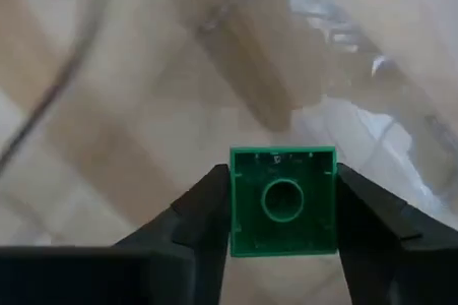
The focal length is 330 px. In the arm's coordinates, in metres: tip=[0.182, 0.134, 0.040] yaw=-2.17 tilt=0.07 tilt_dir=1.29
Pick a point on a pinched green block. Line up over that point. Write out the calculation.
Pinched green block: at (282, 200)
Spot straight below the gripper: (274, 179)
Gap right in the image ≈ 0.002 m
Gap up in the image ≈ 0.005 m (measured in the arm's xy plane; from this camera angle, the point appears below the landing spot)
Image right, in the arm's axes = (cos(yaw), sin(yaw)) = (cos(-2.17), sin(-2.17)) = (-0.564, -0.826)
Image up, in the arm's axes = (-sin(yaw), cos(yaw)) = (0.826, -0.564)
Move = gap right · image right + gap up · image up = 0.002 · (-0.564, -0.826) + 0.005 · (0.826, -0.564) = (0.003, -0.004) m
New position = tip + move = (0.182, 0.134) + (0.003, -0.004) = (0.185, 0.130) m
Length of the move = √(0.003² + (-0.004)²) = 0.005 m
Lined up already (within 0.02 m)? 0.005 < 0.02, so yes
